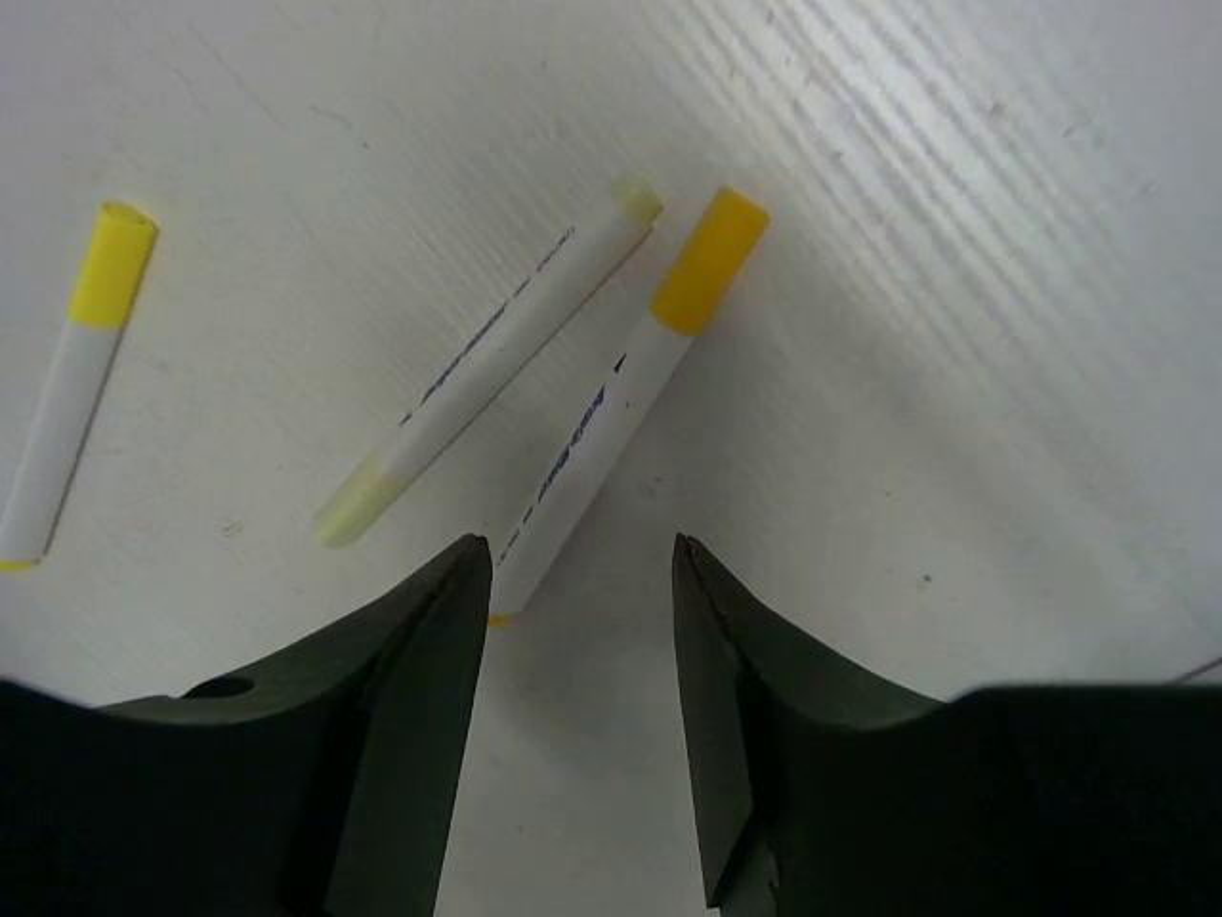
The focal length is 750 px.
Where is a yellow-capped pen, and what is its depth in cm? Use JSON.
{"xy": [125, 234], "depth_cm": 18.2}
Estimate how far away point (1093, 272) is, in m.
0.150
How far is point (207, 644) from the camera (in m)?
0.231
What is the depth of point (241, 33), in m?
0.166
